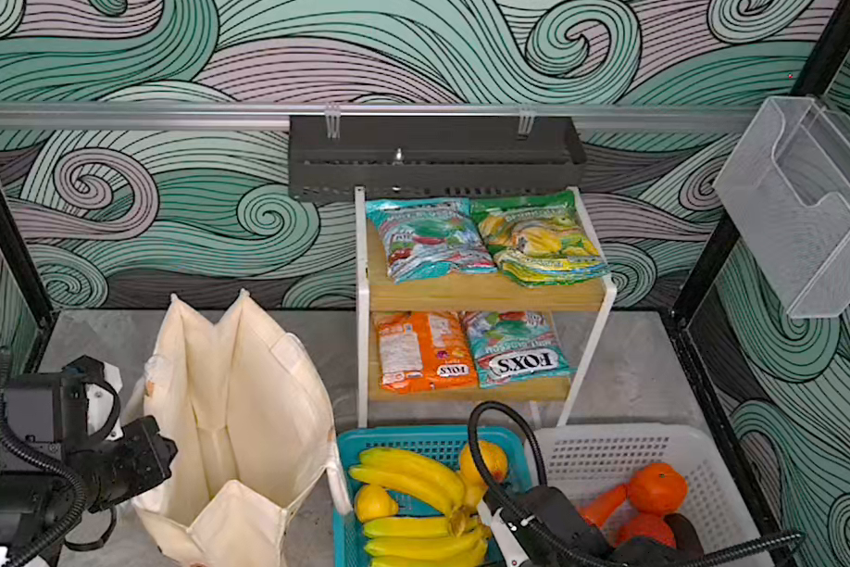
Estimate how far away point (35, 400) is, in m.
0.537
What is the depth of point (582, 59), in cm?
92.7
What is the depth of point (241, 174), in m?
1.064
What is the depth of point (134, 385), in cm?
75.9
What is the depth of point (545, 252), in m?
0.792
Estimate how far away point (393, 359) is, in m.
0.930
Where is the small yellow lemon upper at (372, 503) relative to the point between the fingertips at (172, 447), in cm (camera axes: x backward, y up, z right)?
-18.1, -9.9, 23.4
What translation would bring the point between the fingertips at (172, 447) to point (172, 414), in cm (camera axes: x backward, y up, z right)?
-2.2, 3.6, -0.5
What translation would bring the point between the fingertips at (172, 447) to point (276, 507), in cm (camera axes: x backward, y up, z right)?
9.0, -4.8, 12.4
